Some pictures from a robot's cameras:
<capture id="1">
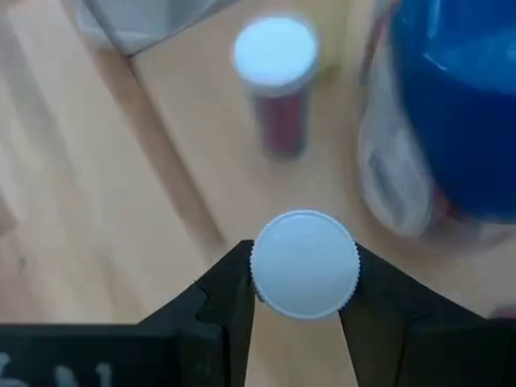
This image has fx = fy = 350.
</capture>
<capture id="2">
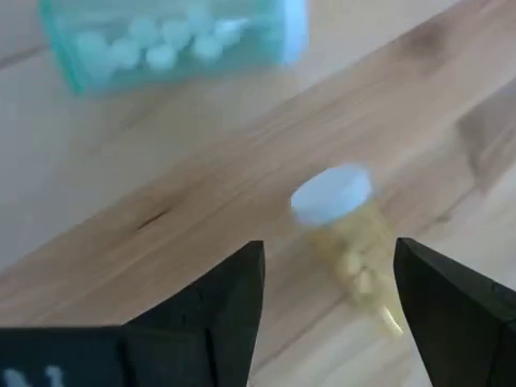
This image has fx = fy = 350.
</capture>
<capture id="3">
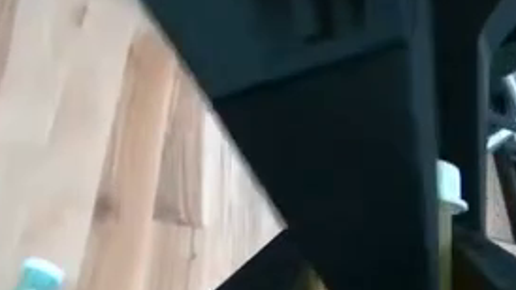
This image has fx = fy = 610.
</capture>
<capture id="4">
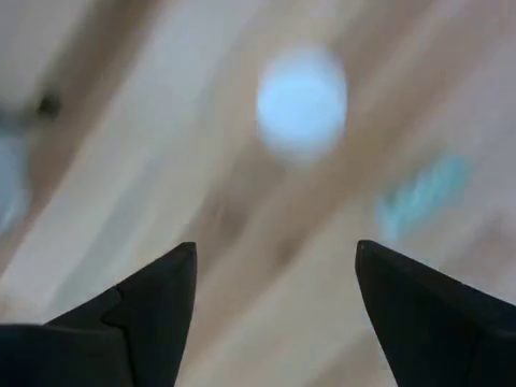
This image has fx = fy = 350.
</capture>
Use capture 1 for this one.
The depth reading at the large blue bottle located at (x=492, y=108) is 0.068 m.
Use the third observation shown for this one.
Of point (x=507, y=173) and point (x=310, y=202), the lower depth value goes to point (x=310, y=202).
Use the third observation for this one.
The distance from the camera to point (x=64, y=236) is 0.449 m.
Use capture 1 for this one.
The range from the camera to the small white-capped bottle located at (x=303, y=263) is 0.079 m.
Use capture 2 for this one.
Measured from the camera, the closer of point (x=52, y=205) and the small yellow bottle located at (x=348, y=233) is point (x=52, y=205).
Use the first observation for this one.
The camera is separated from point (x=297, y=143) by 0.153 m.
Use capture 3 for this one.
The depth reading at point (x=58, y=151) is 0.487 m.
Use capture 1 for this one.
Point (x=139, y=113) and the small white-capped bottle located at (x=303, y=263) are 0.189 m apart.
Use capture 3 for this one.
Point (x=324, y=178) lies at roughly 0.079 m from the camera.
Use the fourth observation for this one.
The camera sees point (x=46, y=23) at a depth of 0.181 m.
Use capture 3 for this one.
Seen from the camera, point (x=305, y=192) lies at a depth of 0.080 m.
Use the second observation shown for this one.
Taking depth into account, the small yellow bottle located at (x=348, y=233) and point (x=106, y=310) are 0.086 m apart.
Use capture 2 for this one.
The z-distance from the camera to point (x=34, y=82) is 0.099 m.
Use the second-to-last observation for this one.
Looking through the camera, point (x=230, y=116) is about 0.082 m away.
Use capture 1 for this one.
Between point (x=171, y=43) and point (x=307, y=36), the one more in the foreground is point (x=307, y=36).
